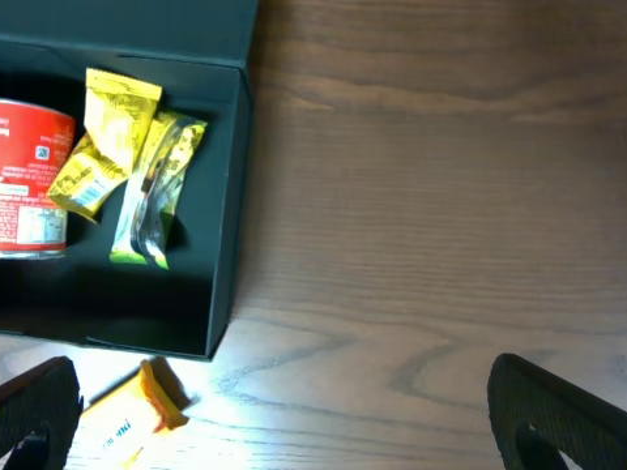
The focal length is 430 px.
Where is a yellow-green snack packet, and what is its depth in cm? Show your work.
Location: (122, 98)
Edges: (81, 214), (126, 77)
Apparent size = sqrt((126 - 81)^2 + (214 - 77)^2) = 144 px
Physical size: about 10.2 cm
Distance from the camera = focal length * physical size / apparent size = 430 * 10.2 / 144 = 30.5 cm
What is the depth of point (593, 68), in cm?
32.5
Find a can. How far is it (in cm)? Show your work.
Location: (17, 135)
Edges: (4, 257), (23, 103)
Apparent size = sqrt((23 - 4)^2 + (257 - 103)^2) = 155 px
Physical size: about 9.9 cm
Distance from the camera = focal length * physical size / apparent size = 430 * 9.9 / 155 = 27.5 cm
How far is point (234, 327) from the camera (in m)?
0.339
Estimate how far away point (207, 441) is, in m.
0.343
